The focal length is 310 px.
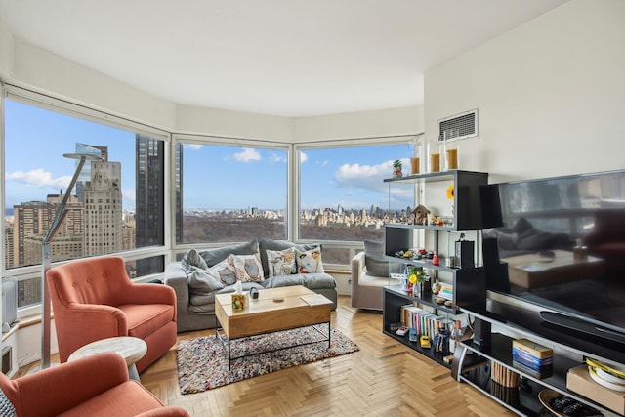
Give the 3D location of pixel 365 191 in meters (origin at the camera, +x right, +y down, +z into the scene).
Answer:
(0.80, -0.25, 4.64)

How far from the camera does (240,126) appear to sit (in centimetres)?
455

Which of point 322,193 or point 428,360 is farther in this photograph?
point 322,193

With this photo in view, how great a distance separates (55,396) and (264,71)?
2919 millimetres

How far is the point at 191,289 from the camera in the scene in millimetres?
3389

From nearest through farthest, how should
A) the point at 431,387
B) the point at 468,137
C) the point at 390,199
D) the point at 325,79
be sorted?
the point at 431,387
the point at 468,137
the point at 325,79
the point at 390,199

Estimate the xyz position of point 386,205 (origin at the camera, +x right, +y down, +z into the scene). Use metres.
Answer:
(1.07, -0.04, 4.52)

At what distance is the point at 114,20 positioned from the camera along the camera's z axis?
2262 millimetres

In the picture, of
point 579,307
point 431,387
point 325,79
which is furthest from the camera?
point 325,79

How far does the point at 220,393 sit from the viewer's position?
225cm

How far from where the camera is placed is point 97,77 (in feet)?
10.4

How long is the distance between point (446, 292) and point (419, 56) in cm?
215

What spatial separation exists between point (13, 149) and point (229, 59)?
6.74ft

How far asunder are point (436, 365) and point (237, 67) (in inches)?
129

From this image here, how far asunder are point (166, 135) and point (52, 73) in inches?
58.7

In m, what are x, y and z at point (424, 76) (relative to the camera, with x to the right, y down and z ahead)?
(1.16, -1.37, 3.22)

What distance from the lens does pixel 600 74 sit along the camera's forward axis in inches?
75.2

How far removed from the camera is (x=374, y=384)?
2.35m

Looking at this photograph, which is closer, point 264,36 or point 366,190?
point 264,36

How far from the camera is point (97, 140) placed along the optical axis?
11.2ft

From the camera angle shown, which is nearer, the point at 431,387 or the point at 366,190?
the point at 431,387

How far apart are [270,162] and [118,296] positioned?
2.78 meters

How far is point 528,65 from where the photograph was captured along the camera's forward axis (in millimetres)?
2293
